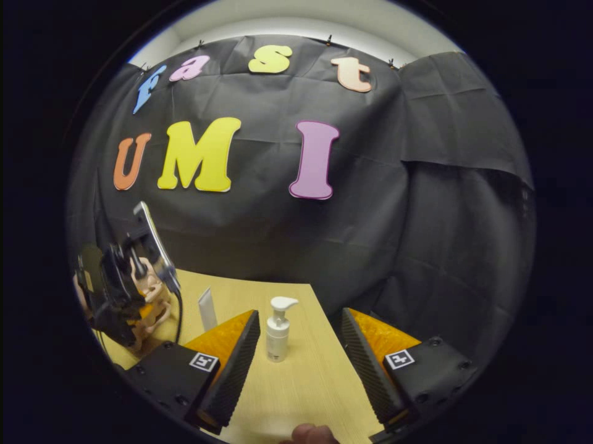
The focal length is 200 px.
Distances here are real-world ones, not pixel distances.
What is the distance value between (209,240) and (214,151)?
1.322 ft

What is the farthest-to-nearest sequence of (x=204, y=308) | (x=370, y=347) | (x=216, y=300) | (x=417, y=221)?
(x=417, y=221) > (x=216, y=300) > (x=204, y=308) > (x=370, y=347)

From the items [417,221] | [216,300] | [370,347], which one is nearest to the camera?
[370,347]

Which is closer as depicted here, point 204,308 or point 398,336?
point 398,336

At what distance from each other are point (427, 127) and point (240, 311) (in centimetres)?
117.4

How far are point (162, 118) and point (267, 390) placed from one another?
3.816 feet

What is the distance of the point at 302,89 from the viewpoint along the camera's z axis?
0.70 m

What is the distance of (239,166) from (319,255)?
515 millimetres

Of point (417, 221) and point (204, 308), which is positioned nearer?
point (204, 308)

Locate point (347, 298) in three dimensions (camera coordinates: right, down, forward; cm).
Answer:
(24.6, 40.9, 88.3)

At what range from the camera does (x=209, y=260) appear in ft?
2.56

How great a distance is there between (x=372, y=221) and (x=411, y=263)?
0.29 meters

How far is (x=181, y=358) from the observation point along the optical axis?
0.06 metres

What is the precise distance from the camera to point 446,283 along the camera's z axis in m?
0.61

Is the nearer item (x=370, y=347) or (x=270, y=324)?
(x=370, y=347)

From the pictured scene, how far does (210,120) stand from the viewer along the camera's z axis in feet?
2.24

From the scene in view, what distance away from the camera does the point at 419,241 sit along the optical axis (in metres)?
0.77

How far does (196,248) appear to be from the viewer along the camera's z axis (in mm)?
766

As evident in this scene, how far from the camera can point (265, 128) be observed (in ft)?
2.32

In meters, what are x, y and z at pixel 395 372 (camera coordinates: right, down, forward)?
(0.039, 0.064, 0.050)

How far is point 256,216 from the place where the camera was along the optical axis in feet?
2.49

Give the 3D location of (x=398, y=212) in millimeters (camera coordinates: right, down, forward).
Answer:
(467, -60, 855)

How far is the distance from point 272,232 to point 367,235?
1.331 ft
